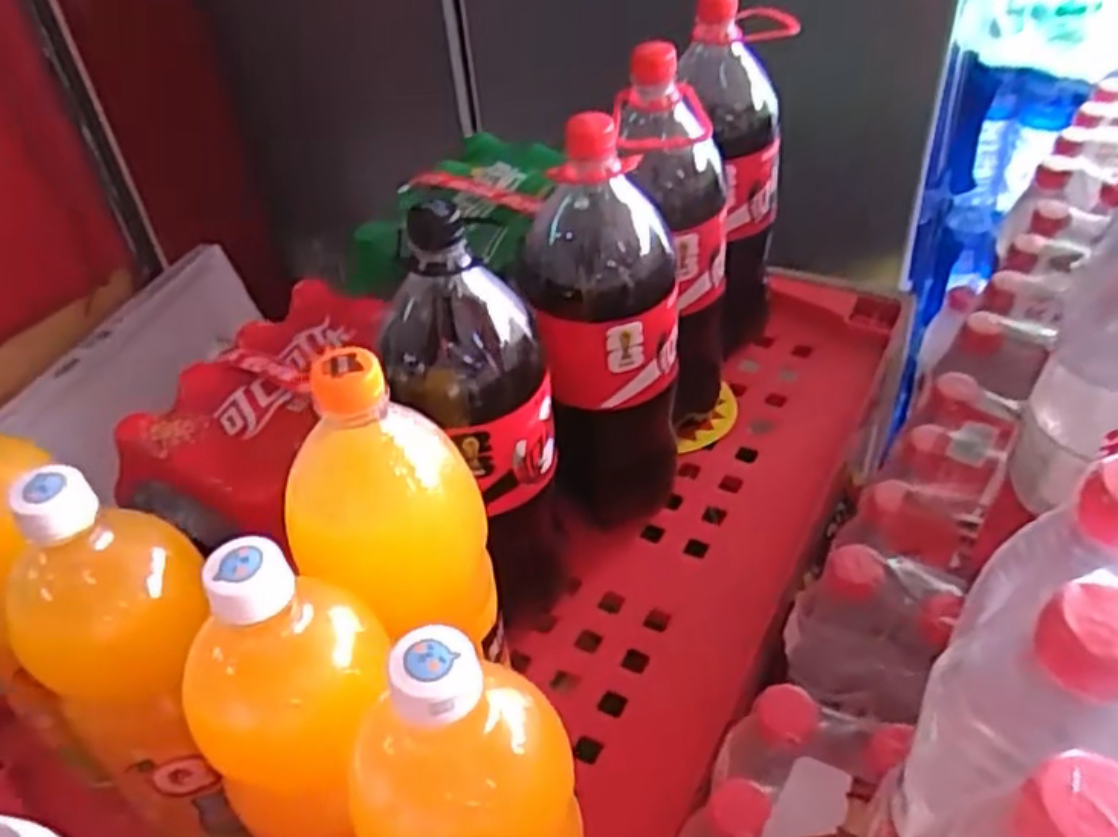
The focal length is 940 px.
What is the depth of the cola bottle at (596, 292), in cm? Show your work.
Edge pixels: (567, 122), (649, 514)
Physical size: about 28.3 cm
Size in pixels = sqrt((649 - 567)^2 + (514 - 122)^2) = 400 px
Depth = focal length * physical size / size in pixels = 940 * 28.3 / 400 = 66.5 cm
